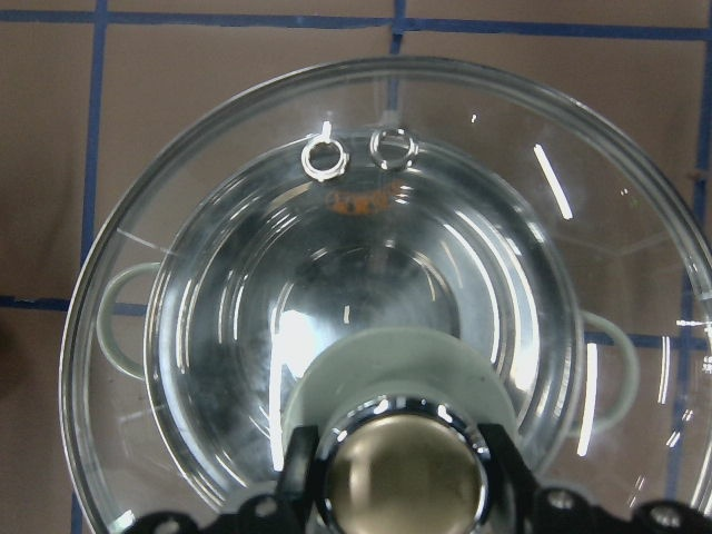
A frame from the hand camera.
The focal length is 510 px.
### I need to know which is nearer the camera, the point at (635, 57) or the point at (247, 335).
the point at (247, 335)

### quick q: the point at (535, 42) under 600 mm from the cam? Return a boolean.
true

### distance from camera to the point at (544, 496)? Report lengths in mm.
roughly 111 mm

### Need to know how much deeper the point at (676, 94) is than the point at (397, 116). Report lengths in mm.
roughly 177 mm

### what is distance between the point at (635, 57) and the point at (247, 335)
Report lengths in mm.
roughly 358 mm

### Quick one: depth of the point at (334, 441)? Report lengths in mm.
roughly 136 mm

